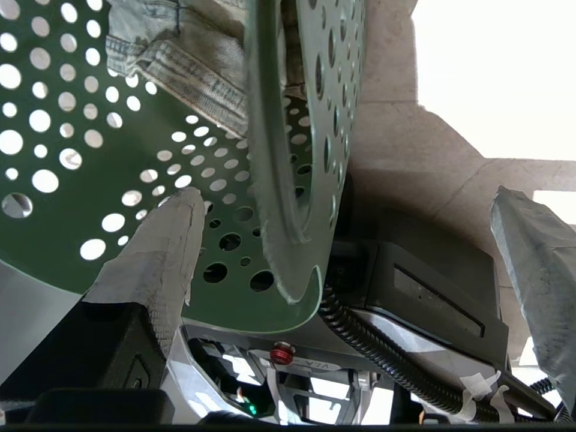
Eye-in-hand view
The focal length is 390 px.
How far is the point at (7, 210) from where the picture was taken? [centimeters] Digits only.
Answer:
32.3
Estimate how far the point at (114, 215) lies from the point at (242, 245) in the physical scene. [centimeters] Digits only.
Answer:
13.5
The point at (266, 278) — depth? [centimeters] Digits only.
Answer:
29.6
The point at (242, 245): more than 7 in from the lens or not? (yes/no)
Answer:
Yes
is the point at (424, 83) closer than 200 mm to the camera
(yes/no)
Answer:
No
